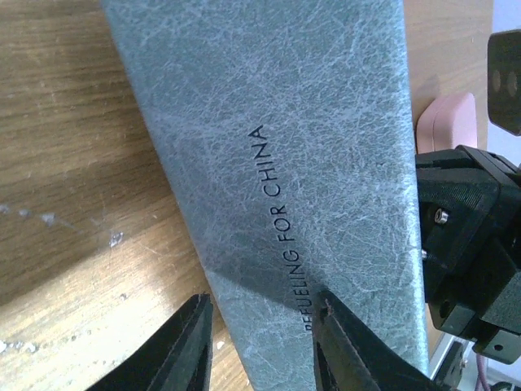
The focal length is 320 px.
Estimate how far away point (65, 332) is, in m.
0.103
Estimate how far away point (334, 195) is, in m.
0.082
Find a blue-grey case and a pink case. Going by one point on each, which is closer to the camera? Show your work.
Blue-grey case: at (273, 102), depth ≈ 7.6 cm
Pink case: at (448, 125), depth ≈ 25.4 cm
Compare the depths: 7.6 < 25.4
Answer: blue-grey case
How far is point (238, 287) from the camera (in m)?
0.104
